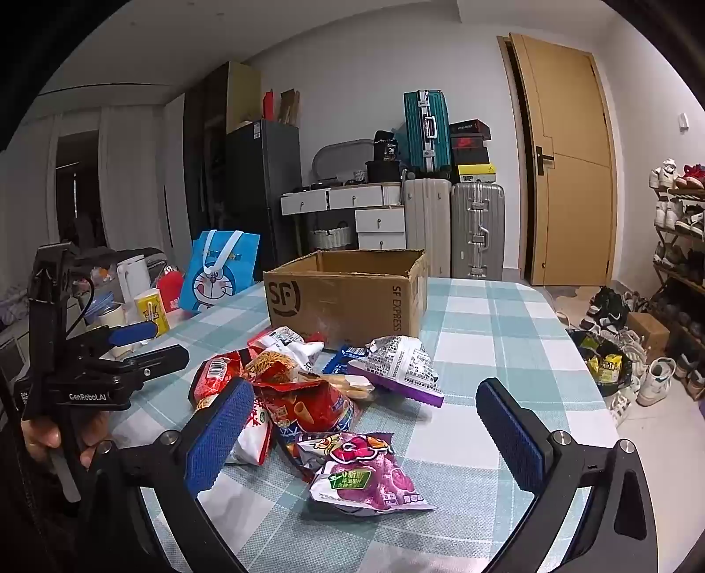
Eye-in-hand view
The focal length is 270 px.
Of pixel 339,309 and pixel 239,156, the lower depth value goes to pixel 339,309.
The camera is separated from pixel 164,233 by 2.75 metres.
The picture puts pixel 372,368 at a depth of 0.25 metres.
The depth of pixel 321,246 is 2.14 metres.
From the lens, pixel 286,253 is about 2.33 metres away.
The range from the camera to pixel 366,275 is 0.30 metres.
